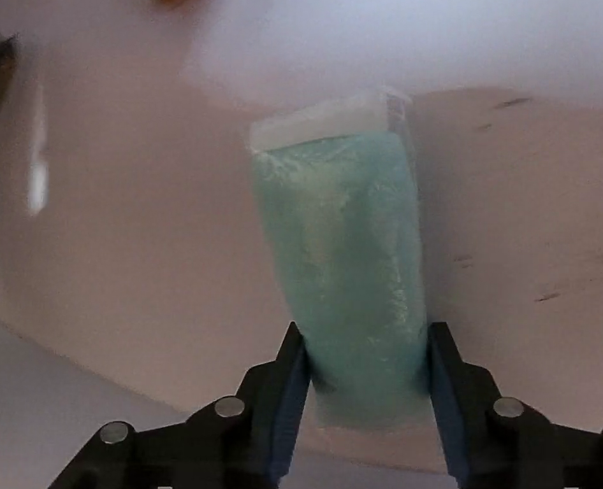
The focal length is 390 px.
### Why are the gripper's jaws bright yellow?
They aren't yellow; they're black.

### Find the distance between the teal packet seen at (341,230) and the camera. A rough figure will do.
9 centimeters.

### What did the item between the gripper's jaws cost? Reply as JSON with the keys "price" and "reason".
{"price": null, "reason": "The photo doesn't show what it cost."}

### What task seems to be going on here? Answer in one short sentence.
A gripper seems to be picking up or putting down a small packet.

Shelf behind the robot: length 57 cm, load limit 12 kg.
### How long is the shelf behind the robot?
57 cm

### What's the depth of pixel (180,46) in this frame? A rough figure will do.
12 centimeters.

